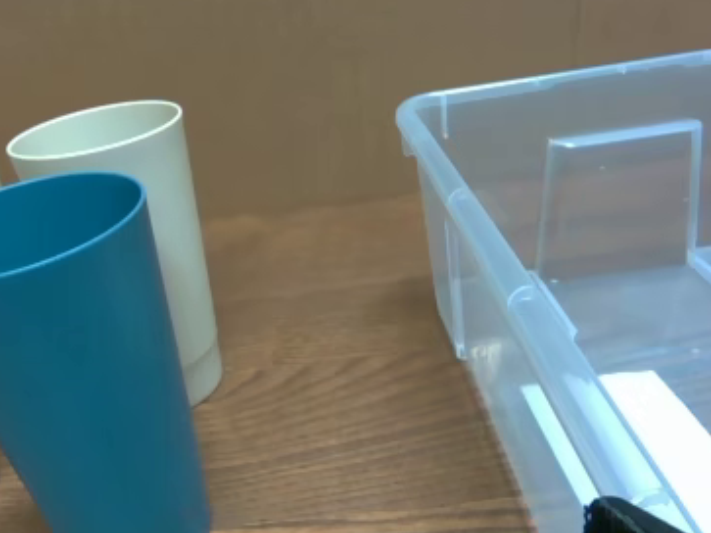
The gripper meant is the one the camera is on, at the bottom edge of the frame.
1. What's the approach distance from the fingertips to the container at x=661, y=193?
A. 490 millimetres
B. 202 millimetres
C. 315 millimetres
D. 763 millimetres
C
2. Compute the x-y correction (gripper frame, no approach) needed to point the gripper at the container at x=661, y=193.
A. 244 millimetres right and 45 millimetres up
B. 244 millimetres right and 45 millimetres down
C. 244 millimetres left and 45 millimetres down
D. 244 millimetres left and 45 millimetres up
B
